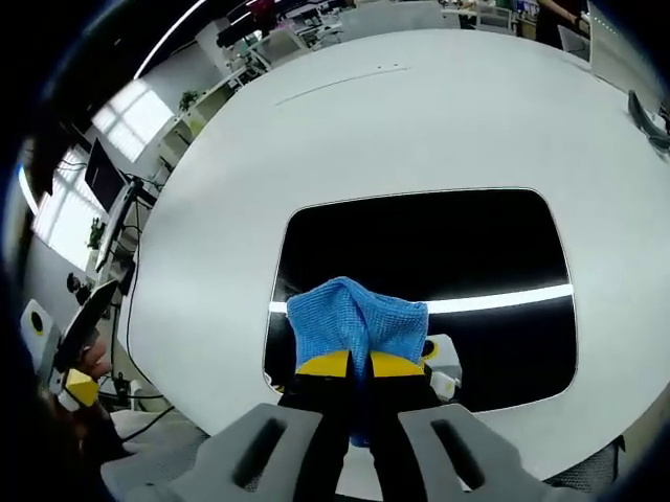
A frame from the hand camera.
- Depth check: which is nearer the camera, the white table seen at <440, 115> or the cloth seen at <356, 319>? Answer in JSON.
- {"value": "cloth"}
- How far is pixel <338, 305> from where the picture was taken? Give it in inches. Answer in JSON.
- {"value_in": 4.6}
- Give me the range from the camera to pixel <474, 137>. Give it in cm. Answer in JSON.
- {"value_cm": 17.7}
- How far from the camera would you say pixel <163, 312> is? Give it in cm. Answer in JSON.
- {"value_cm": 24.0}
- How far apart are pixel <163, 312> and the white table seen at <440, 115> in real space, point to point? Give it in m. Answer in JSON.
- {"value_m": 0.464}
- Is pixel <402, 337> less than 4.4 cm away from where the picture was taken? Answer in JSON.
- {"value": false}
